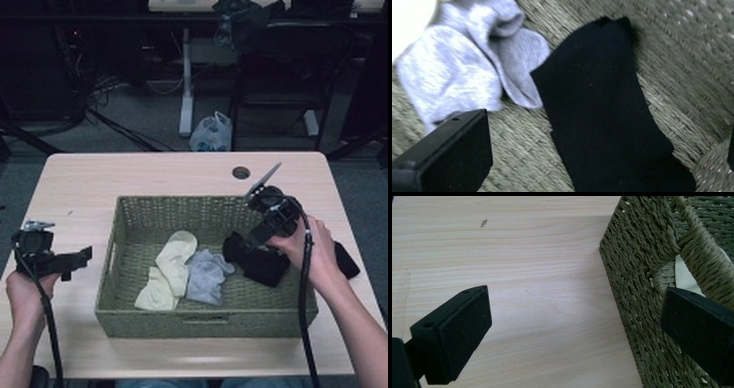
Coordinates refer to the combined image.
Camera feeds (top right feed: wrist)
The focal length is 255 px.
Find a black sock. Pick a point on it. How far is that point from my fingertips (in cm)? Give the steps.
Where the fingertips would meet: pixel (607, 122), depth ~ 11.2 cm
Black sock: pixel (609, 121), depth ~ 19.1 cm
Forward = object depth - fingertip depth = 19.1 - 11.2 = 7.9 cm
Right of the fingertips ~ 0.8 cm
Down from the fingertips ~ 0.5 cm
Total distance = sqrt(forward**2 + right**2 + down**2) = sqrt(7.9**2 + 0.8**2 + 0.5**2) = 8.0 cm
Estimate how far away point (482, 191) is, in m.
0.207
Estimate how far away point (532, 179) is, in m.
0.208
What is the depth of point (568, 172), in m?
0.194
